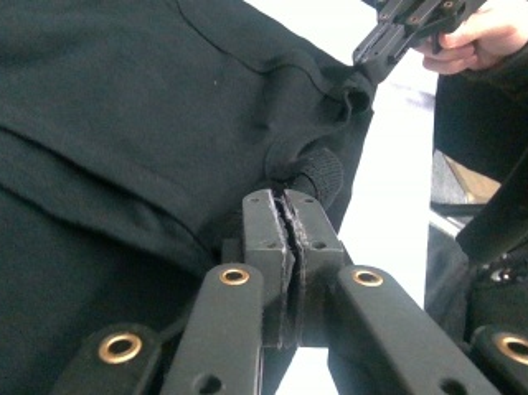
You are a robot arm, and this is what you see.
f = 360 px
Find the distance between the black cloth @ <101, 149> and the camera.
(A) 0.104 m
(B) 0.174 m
(B) 0.174 m
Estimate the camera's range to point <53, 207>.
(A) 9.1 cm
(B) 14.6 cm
(B) 14.6 cm
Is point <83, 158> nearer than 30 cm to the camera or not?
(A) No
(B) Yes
(B) Yes
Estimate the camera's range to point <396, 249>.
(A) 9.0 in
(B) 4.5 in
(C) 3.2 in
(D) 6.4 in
(A) 9.0 in
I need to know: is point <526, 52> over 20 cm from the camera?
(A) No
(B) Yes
(B) Yes
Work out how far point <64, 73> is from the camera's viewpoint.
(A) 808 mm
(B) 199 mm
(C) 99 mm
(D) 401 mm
(B) 199 mm
